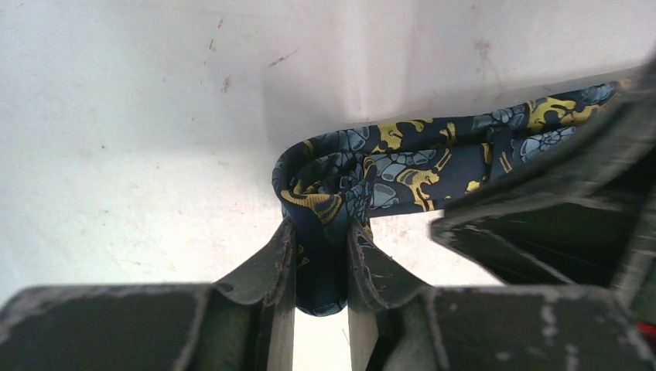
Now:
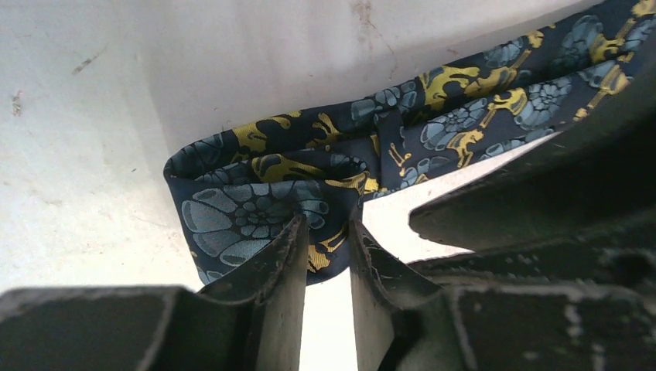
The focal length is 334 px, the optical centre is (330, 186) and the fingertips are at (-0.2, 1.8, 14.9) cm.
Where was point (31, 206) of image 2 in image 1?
[207, 164]
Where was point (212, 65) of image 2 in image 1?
[365, 73]
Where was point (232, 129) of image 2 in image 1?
[377, 125]
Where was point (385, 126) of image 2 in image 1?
[499, 138]
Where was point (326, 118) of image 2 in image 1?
[452, 127]
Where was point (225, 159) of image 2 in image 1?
[366, 149]
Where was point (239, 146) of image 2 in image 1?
[380, 140]
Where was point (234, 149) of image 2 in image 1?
[376, 142]
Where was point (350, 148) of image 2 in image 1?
[463, 152]
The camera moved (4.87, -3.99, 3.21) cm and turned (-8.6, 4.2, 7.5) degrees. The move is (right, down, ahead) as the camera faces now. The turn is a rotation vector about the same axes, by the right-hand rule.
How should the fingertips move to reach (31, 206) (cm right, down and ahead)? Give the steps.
Same point in image 1: (207, 164)
Lens distortion: small
Without the rotation = (207, 164) rotated by (8.6, -4.2, -7.5) degrees = (171, 130)
Shift in x = 171 - 31 = 140 px
Pixels from centre = 171 - 330 = -159 px
Depth = (focal length * move right - pixels from centre * move ahead) / shift = (334 * 4.87 - (-159) * 3.21) / 140 = (1626.58 - (-510.39)) / 140 = 2136.97 / 140 = 15.3 cm
Right of the camera: about -13.9 cm
Down from the camera: about 1.0 cm
Offset = (right, down, depth) - fingertips = (-13.9, 1.0, 15.3) - (-0.2, 1.8, 14.9) = (-13.7, -0.8, 0.4) cm
Between the fingers? no
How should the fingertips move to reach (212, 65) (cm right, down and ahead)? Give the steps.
Same point in image 1: (365, 73)
Lens distortion: small
Without the rotation = (365, 73) rotated by (8.6, -4.2, -7.5) degrees = (323, 12)
Shift in x = 323 - 212 = 111 px
Pixels from centre = 323 - 330 = -7 px
Depth = (focal length * move right - pixels from centre * move ahead) / shift = (334 * 4.87 - (-7) * 3.21) / 111 = (1626.58 - (-22.47)) / 111 = 1649.05 / 111 = 14.9 cm
Right of the camera = (x - centre x) * depth / focal length = (212 - 330) * 14.9 / 334 = -5.3 cm
Down from the camera = (y - centre y) * depth / focal length = (65 - 186) * 14.9 / 334 = -5.4 cm
Offset = (right, down, depth) - fingertips = (-5.3, -5.4, 14.9) - (-0.2, 1.8, 14.9) = (-5.1, -7.2, 0.0) cm
Between the fingers? no
